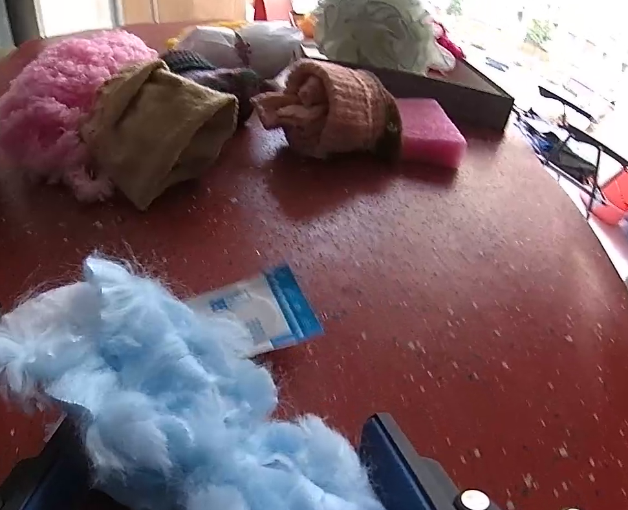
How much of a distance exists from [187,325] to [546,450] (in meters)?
0.136

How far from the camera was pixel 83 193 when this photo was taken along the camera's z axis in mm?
177

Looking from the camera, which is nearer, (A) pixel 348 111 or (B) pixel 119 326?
(B) pixel 119 326

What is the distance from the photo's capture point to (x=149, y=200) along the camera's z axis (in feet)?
0.593

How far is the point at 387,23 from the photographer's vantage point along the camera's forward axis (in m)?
0.294

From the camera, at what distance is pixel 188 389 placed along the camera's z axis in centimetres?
8.2

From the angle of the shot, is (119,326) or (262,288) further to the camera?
(262,288)

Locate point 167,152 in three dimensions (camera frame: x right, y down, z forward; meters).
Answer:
(-0.066, -0.050, 0.173)

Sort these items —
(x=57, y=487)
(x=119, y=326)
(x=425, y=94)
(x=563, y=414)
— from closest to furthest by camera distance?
(x=57, y=487), (x=119, y=326), (x=563, y=414), (x=425, y=94)

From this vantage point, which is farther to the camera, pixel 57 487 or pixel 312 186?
pixel 312 186

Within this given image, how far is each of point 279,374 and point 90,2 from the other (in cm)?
140.1

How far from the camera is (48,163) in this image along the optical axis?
7.05 inches

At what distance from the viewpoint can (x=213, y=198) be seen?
0.194m

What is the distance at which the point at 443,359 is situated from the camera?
5.68 inches

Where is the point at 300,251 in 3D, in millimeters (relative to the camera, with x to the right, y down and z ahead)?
(-6, -2, 174)

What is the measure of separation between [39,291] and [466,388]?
6.91 inches

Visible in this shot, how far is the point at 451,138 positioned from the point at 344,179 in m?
0.088

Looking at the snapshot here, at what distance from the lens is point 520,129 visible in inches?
48.53

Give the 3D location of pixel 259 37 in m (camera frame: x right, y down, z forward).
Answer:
(-0.036, -0.187, 0.302)

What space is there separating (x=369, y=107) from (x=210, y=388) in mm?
192

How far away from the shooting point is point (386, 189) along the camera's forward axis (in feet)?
0.737

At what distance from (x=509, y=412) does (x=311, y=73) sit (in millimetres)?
196

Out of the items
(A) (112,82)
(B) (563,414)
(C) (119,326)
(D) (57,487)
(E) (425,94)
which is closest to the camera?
(D) (57,487)
